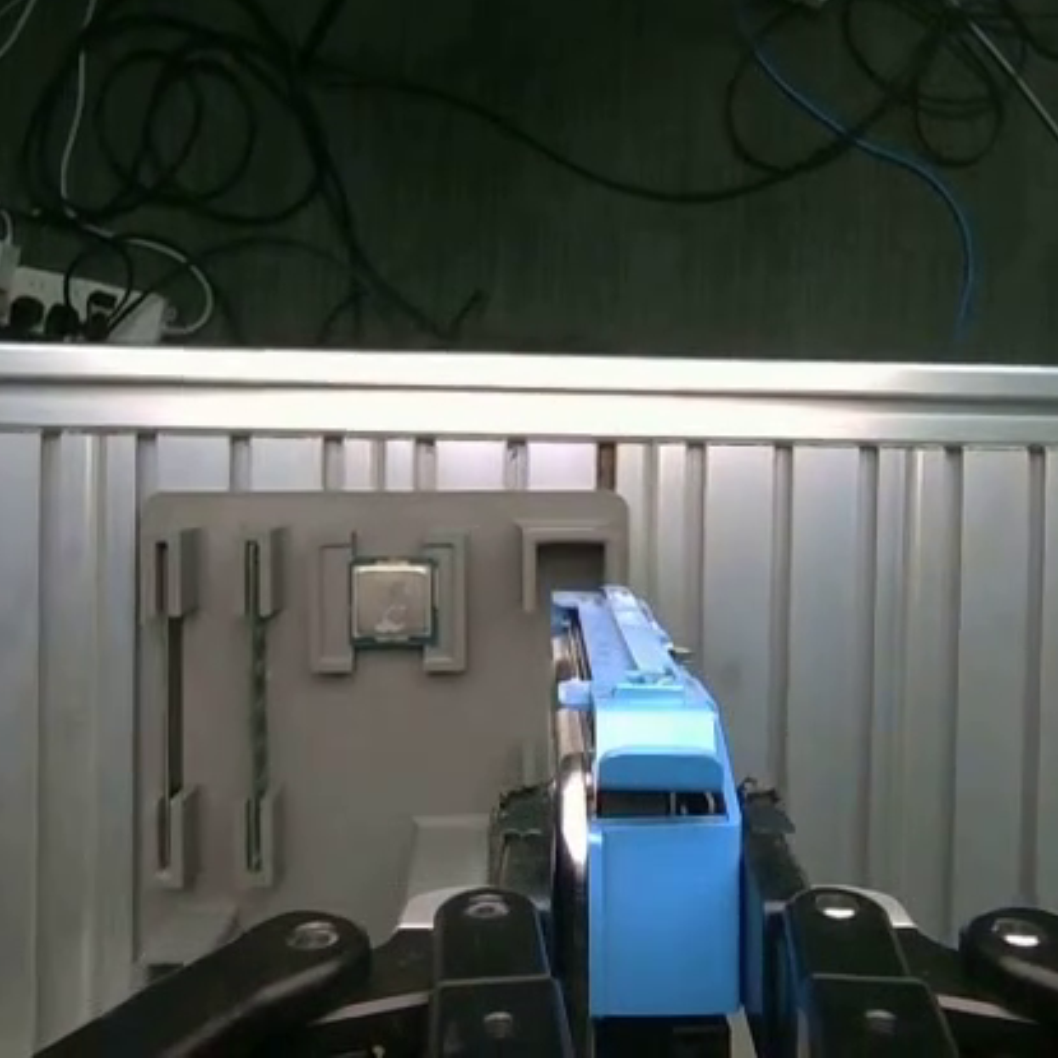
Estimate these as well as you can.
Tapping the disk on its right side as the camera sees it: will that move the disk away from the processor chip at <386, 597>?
No

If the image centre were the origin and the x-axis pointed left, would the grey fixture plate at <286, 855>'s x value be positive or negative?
Positive

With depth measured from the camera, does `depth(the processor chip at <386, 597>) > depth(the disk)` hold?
Yes

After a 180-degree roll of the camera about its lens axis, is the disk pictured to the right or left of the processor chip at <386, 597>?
Left

